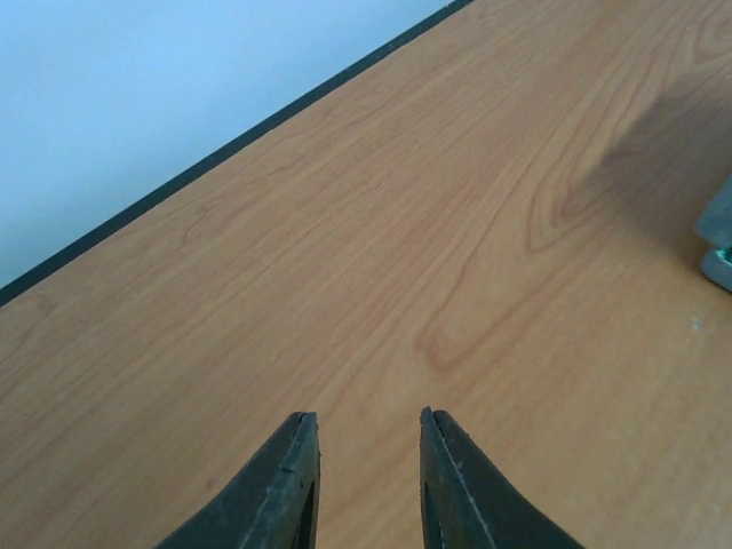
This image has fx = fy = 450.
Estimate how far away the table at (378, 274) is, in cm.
25.7
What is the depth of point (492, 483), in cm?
6.4
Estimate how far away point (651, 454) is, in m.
0.19
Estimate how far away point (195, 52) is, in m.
0.28
